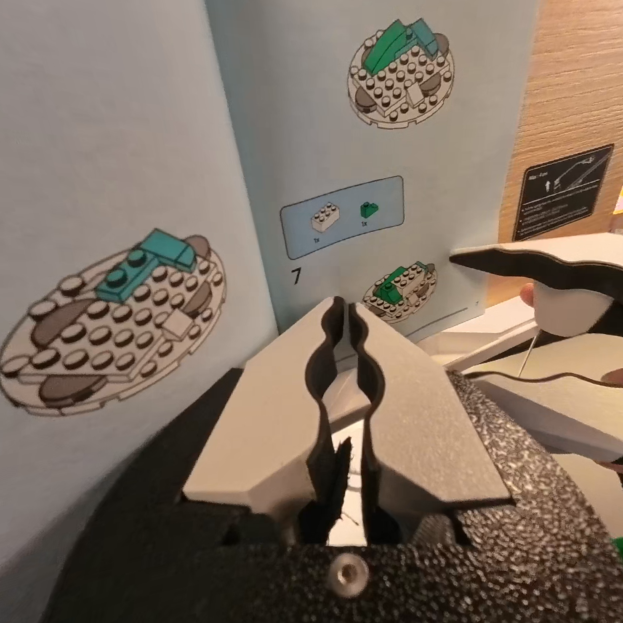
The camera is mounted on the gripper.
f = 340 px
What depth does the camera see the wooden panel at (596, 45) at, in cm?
I'd say 15.2 cm.
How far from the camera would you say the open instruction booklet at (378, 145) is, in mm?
Depth: 121 mm.
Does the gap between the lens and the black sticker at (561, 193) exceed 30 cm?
no
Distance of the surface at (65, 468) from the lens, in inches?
Close to 2.7 in.
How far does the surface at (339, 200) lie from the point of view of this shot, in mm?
It's about 123 mm away.
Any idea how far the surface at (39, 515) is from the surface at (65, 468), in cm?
It's about 1.3 cm.
